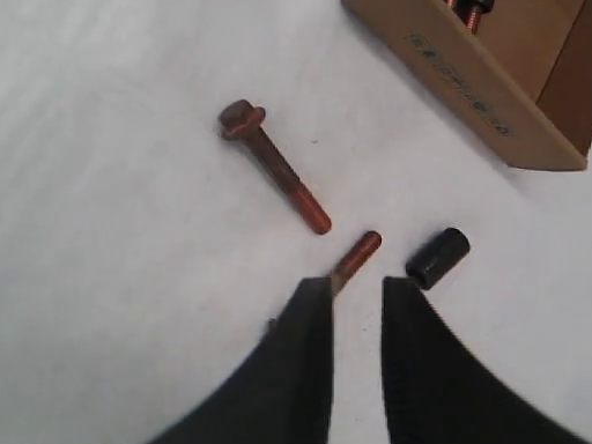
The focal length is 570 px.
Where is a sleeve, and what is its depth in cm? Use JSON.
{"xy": [436, 257], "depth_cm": 28.1}
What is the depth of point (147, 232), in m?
0.214
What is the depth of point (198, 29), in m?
0.223
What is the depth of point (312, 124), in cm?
25.3
